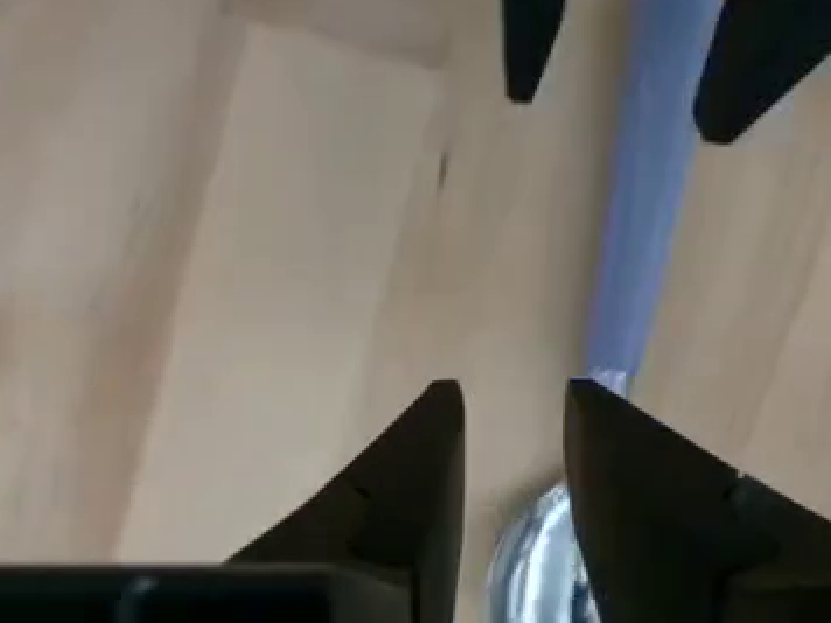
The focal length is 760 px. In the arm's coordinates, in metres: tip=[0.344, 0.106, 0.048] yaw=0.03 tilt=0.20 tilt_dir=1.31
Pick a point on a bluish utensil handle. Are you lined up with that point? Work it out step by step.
Bluish utensil handle: at (678, 1)
Going straight down, the gripper lands at: (487, 321)
Offset right in the picture ≈ 0.038 m
Offset up in the picture ≈ 0.067 m
Picture right, in the arm's axes = (cos(yaw), sin(yaw)) = (cos(0.03), sin(0.03)) = (1.000, 0.030)
Picture up, in the arm's axes = (-sin(yaw), cos(yaw)) = (-0.030, 1.000)
Move = offset right × picture right + offset up × picture up = 0.038 × (1.000, 0.030) + 0.067 × (-0.030, 1.000) = (0.036, 0.068) m
Goal = tip + move = (0.344, 0.106) + (0.036, 0.068) = (0.380, 0.174) m
Distance to move = √(0.036² + 0.068²) = 0.077 m
Lined up (within 0.02 m)? 0.077 ≥ 0.02, so no
